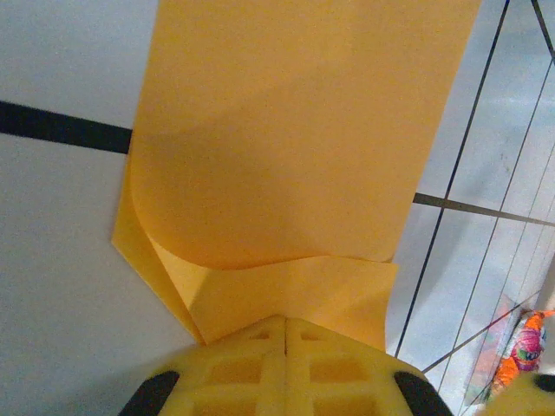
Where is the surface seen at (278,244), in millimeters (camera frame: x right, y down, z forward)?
(1, 9, 85)

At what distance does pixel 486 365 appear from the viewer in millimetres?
358

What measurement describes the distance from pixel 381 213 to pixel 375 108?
3.5cm

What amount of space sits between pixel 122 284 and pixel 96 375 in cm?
1.8

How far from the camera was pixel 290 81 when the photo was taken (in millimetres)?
74

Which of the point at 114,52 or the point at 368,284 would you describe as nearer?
the point at 114,52

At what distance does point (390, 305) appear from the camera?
0.143 m

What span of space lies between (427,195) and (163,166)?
0.369 feet

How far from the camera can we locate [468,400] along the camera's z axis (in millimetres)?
342

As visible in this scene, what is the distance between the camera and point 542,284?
0.507 metres

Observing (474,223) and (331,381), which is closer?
(331,381)

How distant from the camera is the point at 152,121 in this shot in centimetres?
5.6

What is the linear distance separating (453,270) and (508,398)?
0.363ft

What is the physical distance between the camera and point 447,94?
0.125 metres

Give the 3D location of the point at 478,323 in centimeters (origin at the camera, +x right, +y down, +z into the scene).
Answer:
(16.3, 9.2, 27.4)

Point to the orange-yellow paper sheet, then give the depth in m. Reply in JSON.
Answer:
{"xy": [295, 130], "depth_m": 0.078}

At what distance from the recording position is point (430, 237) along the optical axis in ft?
0.499

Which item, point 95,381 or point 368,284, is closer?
point 95,381
